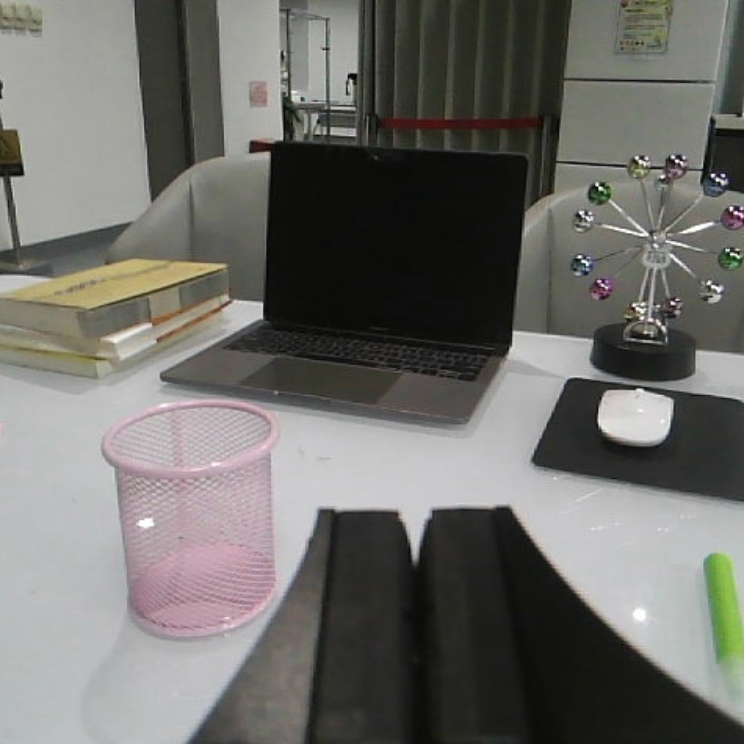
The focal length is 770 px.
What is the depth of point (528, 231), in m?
1.034
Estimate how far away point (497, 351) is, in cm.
82.0
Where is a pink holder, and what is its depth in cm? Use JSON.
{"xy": [199, 470], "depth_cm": 37.2}
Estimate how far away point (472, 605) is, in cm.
9.4
